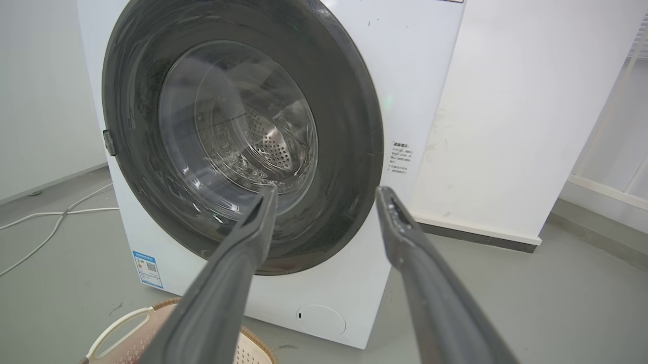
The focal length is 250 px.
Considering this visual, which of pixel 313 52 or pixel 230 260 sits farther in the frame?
pixel 313 52

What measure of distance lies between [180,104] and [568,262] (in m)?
1.402

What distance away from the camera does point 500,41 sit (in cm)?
74.8

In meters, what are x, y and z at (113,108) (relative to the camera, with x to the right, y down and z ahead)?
(-0.367, -0.125, 0.430)

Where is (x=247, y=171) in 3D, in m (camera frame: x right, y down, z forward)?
(-0.153, -0.017, 0.516)

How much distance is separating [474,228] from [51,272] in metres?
1.462

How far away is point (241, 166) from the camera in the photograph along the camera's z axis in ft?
1.703

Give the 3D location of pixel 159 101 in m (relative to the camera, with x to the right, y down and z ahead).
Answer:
(-0.285, -0.138, 0.435)

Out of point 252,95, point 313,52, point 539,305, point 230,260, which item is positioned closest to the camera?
point 230,260

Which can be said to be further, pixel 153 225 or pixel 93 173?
pixel 93 173

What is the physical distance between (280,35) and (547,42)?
2.842ft

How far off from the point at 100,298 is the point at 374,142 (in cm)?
83.9

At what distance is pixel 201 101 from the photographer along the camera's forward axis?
46.3cm

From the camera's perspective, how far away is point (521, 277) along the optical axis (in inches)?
33.85

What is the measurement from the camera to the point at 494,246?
39.75 inches

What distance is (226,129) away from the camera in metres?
0.492

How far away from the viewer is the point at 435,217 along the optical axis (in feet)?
3.398

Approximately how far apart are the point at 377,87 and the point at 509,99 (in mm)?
717

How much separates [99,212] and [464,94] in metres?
1.471

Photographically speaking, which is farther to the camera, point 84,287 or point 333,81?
point 84,287

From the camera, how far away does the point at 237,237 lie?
89 mm

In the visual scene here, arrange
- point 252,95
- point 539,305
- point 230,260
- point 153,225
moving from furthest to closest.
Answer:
1. point 539,305
2. point 153,225
3. point 252,95
4. point 230,260

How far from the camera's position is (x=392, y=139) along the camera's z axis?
0.370 m
